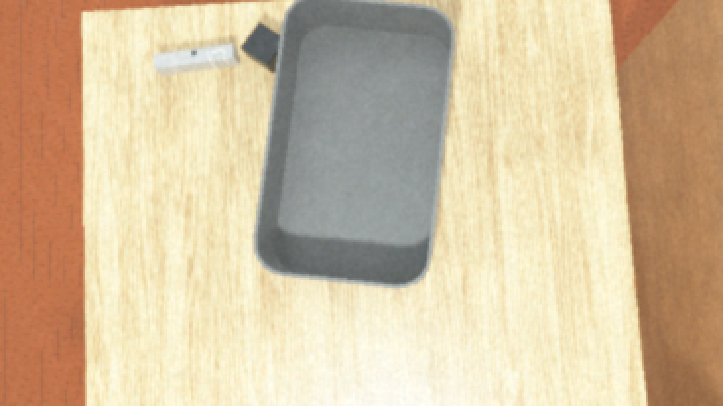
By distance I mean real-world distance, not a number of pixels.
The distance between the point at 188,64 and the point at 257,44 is 9.9 centimetres.
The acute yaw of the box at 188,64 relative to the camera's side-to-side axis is 8 deg.
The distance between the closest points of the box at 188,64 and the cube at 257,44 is 1.0 centimetres.
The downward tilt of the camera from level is 83 deg.
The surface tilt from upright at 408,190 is 90 deg.
